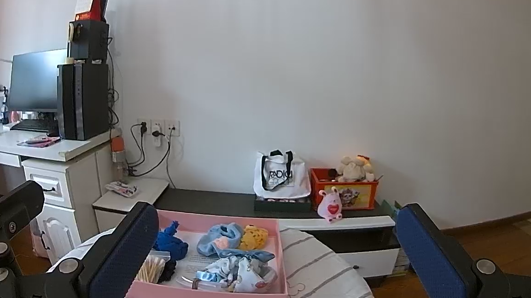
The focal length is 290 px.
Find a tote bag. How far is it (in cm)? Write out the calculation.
Position in the image: (280, 175)
Opposite edges: (282, 152), (282, 198)
Size in pixels = 198 - 152 = 46 px
Physical size: about 24.0 cm
Depth = focal length * physical size / size in pixels = 290 * 24.0 / 46 = 151.3 cm
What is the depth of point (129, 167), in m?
1.560
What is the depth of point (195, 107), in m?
1.519
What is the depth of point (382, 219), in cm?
137.0
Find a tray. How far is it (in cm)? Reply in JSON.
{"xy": [172, 294], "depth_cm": 35.8}
